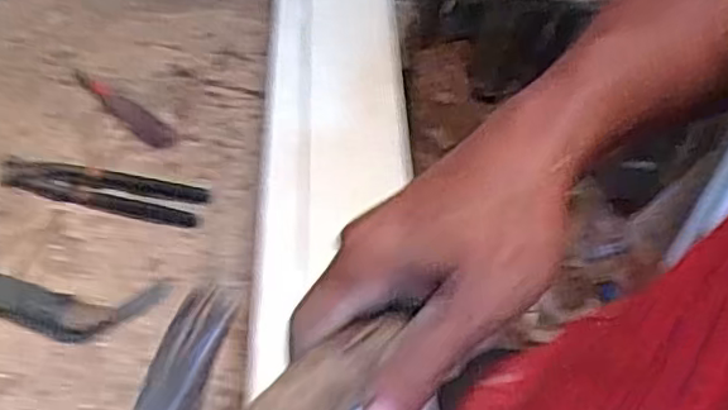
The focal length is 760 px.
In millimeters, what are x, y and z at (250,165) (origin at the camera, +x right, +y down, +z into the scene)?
(-118, -42, 788)

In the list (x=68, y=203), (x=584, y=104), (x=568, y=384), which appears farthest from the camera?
(x=68, y=203)

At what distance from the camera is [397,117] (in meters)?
0.803

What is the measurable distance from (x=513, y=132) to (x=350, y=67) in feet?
1.693

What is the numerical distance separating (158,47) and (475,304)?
2.407 ft

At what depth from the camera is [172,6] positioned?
3.204 feet

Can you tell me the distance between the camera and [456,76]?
156.5cm

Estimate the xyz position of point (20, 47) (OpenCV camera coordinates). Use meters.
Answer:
(-0.424, -0.194, 0.921)

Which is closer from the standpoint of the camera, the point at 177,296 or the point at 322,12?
the point at 177,296

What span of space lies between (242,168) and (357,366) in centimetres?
51.3

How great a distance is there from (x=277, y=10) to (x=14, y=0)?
0.438 metres

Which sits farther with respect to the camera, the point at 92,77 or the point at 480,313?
the point at 92,77

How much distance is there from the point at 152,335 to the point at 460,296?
1.427ft

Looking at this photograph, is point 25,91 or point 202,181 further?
point 25,91

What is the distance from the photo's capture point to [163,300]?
669 millimetres

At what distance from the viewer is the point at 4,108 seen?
2.777ft

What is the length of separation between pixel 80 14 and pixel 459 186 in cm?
80.2

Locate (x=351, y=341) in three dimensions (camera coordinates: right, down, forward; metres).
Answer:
(-0.005, 0.055, 0.303)

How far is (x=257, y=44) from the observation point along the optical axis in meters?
0.912

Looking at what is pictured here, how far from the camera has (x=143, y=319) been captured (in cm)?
65.6

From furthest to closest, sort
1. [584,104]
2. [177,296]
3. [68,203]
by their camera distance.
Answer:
[68,203]
[177,296]
[584,104]

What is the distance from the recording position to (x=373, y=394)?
292mm

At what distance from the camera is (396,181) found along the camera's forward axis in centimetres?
83.1
